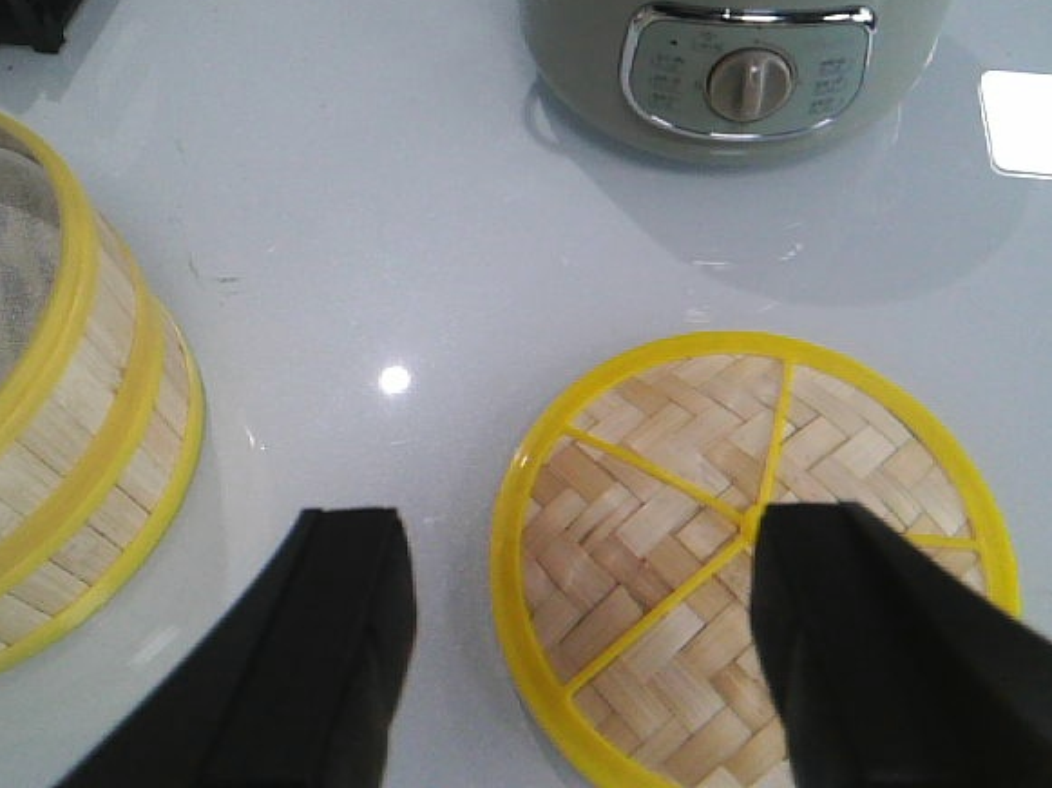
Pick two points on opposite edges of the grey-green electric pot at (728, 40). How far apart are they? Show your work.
Real size ~ 21.7 cm
Opposite edges: (527, 40), (935, 40)
Apparent size = 935 - 527 = 408 px
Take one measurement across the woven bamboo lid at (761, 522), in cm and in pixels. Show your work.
Real size ~ 22.2 cm
Opposite edges: (529, 703), (917, 402)
Apparent size = sqrt((917 - 529)**2 + (703 - 402)**2) = 491 px
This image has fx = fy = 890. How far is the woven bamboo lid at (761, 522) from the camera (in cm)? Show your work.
Depth = focal length * real size / apparent size = 890 * 22.2 / 491 = 40.2 cm
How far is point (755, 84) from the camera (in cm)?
43.3
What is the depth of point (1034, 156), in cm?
52.8
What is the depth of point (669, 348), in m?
0.44
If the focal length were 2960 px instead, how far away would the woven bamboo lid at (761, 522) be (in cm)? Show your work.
Depth = focal length * real size / apparent size = 2960 * 22.2 / 491 = 133.8 cm
